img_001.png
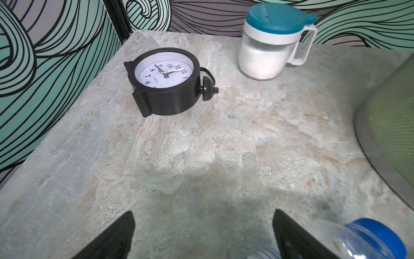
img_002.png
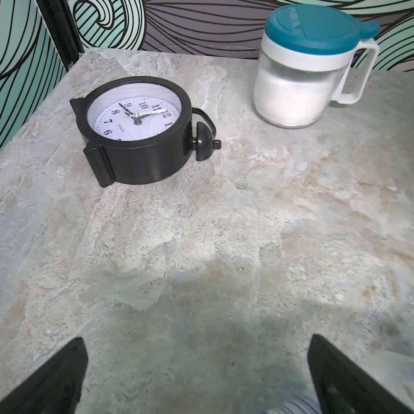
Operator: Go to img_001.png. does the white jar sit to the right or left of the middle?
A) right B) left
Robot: A
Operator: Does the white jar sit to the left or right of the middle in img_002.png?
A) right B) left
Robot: A
